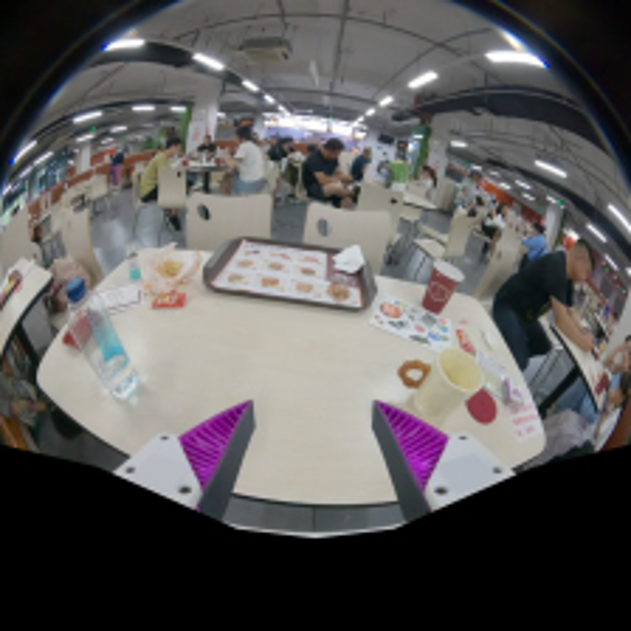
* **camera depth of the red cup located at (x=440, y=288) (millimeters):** 562
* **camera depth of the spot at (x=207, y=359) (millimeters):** 389
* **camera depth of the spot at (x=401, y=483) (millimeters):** 80
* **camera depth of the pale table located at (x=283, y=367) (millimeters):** 406
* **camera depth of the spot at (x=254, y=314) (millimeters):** 499
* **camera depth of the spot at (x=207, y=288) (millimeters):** 537
